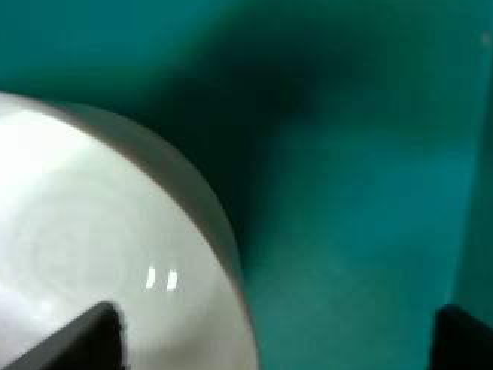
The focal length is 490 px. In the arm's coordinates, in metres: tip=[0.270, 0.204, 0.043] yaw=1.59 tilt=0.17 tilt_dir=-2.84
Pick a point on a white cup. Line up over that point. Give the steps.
White cup: pixel (6, 208)
Spot straight below the gripper: (284, 227)
Gap right in the image: about -0.081 m
Gap up in the image: about 0.006 m
Image right, in the arm's axes = (cos(yaw), sin(yaw)) = (cos(1.59), sin(1.59)) = (-0.019, 1.000)
Image up, in the arm's axes = (-sin(yaw), cos(yaw)) = (-1.000, -0.019)
Move = gap right * image right + gap up * image up = -0.081 * (-0.019, 1.000) + 0.006 * (-1.000, -0.019) = (-0.004, -0.081) m
New position = tip + move = (0.270, 0.204) + (-0.004, -0.081) = (0.266, 0.123) m
Distance to move = sqrt((-0.004)^2 + (-0.081)^2) = 0.081 m
Lined up before the move (within 0.02 m)? 0.081 >= 0.02, so no
